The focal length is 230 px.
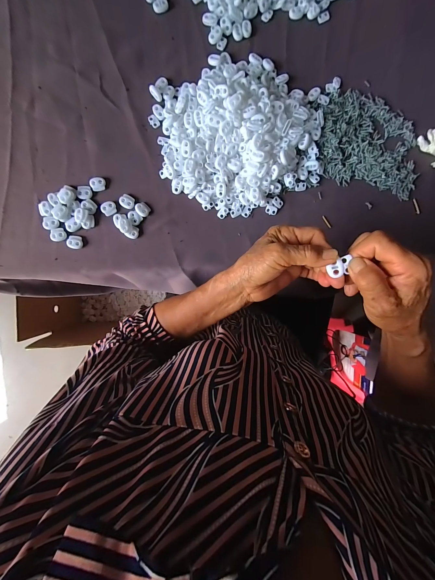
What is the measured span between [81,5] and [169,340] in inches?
19.28

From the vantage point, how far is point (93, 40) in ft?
1.101

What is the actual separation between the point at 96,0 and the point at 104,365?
502 mm

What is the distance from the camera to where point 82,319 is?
852 millimetres

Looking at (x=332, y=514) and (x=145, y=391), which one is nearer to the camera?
(x=332, y=514)

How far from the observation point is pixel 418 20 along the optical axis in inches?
14.71

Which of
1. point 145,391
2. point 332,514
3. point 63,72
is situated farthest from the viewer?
point 63,72

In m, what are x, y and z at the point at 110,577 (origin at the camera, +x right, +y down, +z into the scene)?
(-0.046, 0.124, 0.100)

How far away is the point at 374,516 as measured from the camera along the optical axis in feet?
0.500

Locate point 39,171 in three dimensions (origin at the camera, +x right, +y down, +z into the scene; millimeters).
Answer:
(-262, -174, 342)

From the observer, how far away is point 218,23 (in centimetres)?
34.7

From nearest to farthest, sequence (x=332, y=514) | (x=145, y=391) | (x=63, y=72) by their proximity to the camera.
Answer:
(x=332, y=514)
(x=145, y=391)
(x=63, y=72)

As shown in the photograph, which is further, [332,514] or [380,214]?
[380,214]

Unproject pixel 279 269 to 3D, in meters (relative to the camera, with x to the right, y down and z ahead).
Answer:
(0.062, -0.021, 0.230)

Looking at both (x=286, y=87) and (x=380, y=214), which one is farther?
(x=380, y=214)

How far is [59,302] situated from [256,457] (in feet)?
2.580

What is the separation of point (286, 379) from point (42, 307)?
71.5 cm

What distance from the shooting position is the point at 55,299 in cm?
71.8

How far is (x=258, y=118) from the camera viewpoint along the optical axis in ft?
1.081

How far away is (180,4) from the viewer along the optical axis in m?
0.342

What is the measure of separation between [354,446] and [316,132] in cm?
41.0

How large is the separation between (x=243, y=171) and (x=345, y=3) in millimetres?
314

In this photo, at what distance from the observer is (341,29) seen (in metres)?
0.371
